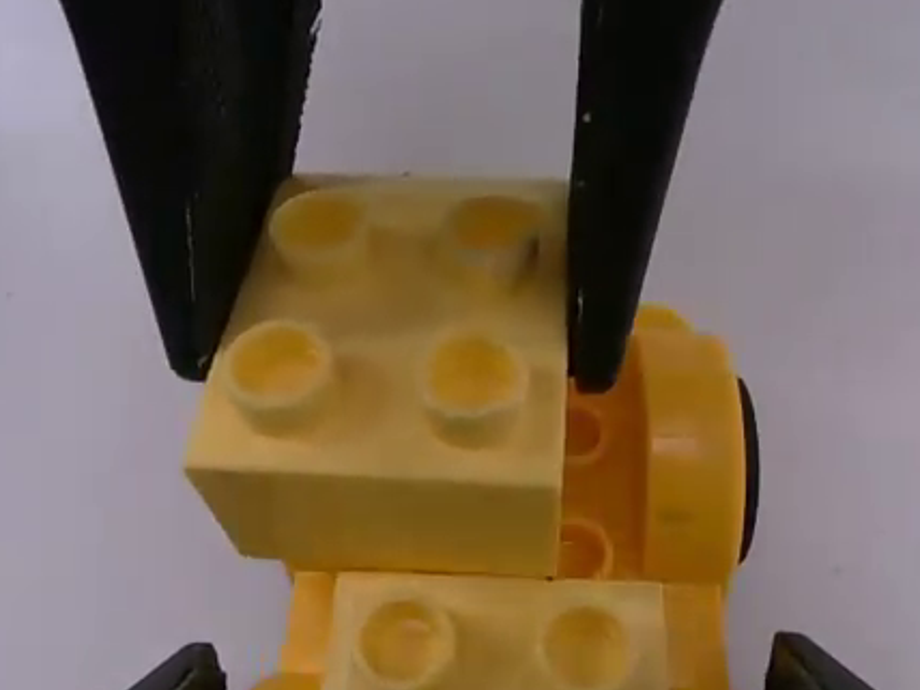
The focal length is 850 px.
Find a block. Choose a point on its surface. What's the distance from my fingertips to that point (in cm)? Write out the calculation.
Where the fingertips would meet: at (496, 688), depth ≈ 9.5 cm
Block: at (381, 428), depth ≈ 7.0 cm
Ahead = object depth − fingertip depth = 7.0 − 9.5 = -2.5 cm
Right of the fingertips ≈ -1.0 cm
Down from the fingertips ≈ -3.1 cm
Total distance = √(ahead² + right² + down²) = √((-2.5)² + (-1.0)² + (-3.1)²) = 4.1 cm
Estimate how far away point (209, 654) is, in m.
0.091
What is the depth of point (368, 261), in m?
0.077
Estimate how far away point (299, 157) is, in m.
0.168
